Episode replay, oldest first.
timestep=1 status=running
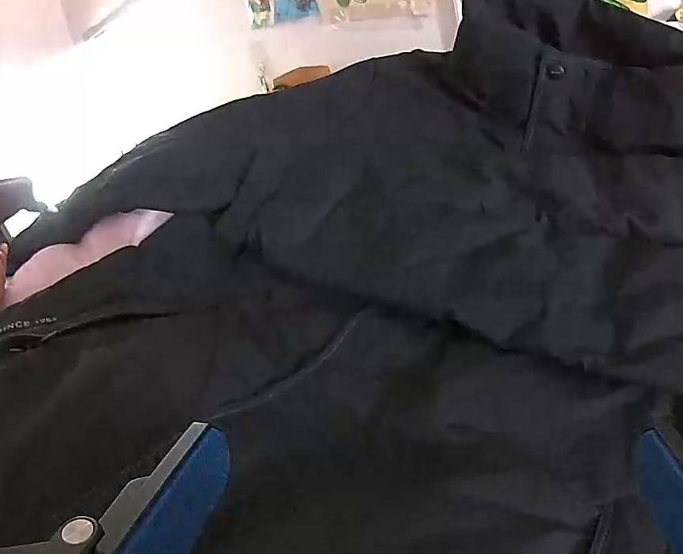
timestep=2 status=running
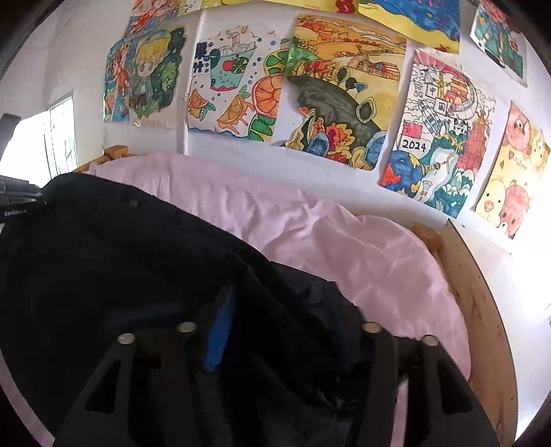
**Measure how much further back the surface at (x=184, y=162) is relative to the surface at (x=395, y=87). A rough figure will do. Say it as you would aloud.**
fifteen centimetres

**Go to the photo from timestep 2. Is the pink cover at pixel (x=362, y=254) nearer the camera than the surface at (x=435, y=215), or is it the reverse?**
the pink cover at pixel (x=362, y=254)

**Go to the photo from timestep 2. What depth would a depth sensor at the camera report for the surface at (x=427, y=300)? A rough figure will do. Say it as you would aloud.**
twenty-three centimetres

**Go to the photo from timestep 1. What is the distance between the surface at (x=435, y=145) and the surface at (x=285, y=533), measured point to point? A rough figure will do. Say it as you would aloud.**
thirty-six centimetres

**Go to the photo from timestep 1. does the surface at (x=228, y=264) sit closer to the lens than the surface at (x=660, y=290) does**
no

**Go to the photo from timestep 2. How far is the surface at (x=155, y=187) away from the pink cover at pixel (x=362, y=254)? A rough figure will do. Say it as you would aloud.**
forty-one centimetres

